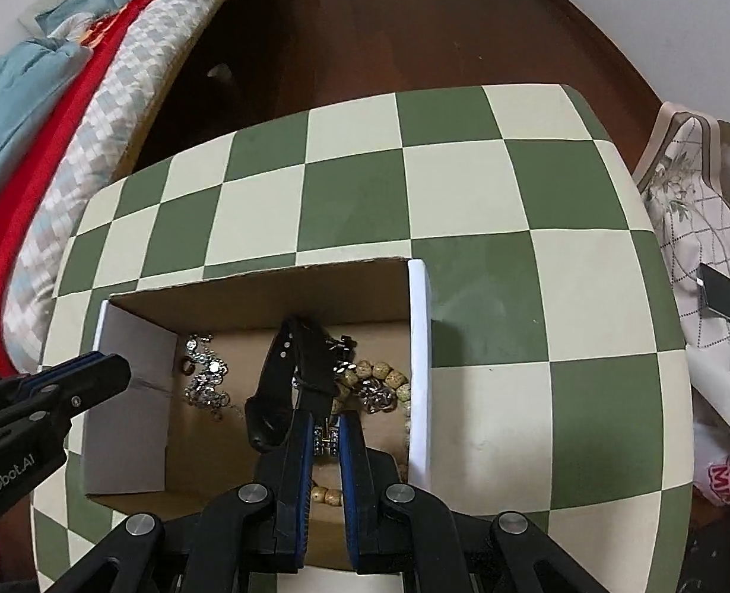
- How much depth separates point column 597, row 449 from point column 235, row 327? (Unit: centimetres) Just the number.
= 6.2
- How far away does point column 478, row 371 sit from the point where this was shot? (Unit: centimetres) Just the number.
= 18.6
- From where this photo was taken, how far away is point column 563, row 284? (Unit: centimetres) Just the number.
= 19.1
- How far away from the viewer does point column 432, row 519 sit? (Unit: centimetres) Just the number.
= 5.9
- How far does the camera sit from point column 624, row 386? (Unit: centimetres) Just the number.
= 16.2
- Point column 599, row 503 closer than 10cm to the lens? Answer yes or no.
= no
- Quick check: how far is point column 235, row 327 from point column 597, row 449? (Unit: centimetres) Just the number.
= 22.4
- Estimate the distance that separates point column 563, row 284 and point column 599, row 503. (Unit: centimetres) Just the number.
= 12.4
